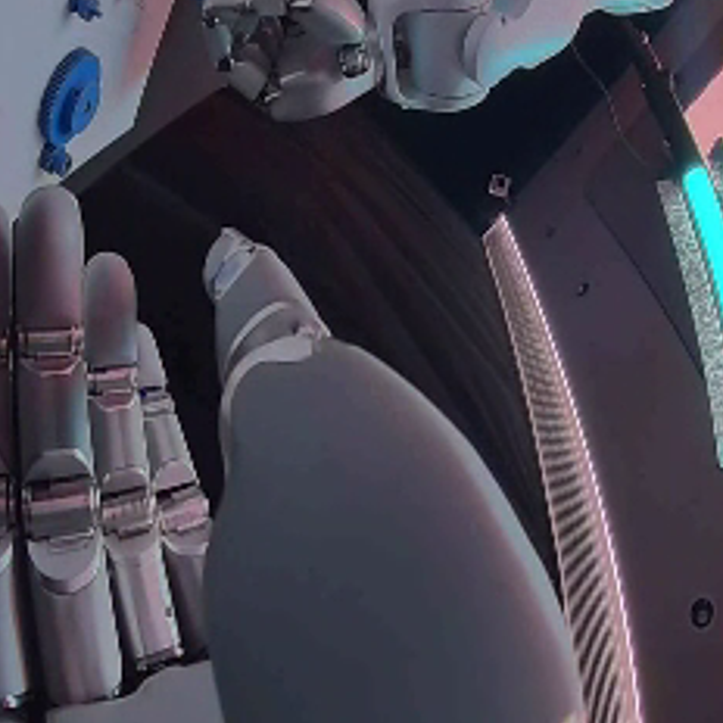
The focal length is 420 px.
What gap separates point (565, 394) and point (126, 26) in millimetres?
1872

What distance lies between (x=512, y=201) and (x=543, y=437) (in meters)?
1.627

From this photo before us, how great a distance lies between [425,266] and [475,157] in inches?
51.21

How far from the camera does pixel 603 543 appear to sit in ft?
4.226

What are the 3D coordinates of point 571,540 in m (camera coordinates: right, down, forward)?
(0.779, 0.487, 1.388)

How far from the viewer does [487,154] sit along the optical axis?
2.744 metres

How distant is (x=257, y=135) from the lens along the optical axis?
1.347 metres

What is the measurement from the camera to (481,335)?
1940mm

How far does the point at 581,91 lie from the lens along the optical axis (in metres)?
2.610

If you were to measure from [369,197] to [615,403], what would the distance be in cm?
120.5

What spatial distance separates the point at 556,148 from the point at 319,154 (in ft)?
6.432

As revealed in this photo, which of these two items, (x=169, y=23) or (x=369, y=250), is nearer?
(x=169, y=23)

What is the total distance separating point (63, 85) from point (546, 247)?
2.555 metres

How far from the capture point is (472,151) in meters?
2.734

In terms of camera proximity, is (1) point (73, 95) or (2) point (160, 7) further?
(2) point (160, 7)

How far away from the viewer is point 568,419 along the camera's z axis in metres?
1.677

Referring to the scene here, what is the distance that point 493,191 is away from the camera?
2804mm

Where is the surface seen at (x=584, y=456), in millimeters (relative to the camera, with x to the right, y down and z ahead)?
(880, 272, 1533)

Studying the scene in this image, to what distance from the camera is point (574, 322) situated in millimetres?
1924

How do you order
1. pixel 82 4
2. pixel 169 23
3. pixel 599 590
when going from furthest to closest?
pixel 599 590, pixel 169 23, pixel 82 4

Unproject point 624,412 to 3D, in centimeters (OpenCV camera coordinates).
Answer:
(101.9, 13.2, 147.4)

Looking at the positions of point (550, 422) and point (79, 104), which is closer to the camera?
point (79, 104)

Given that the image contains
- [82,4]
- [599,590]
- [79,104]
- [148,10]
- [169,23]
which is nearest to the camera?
[82,4]
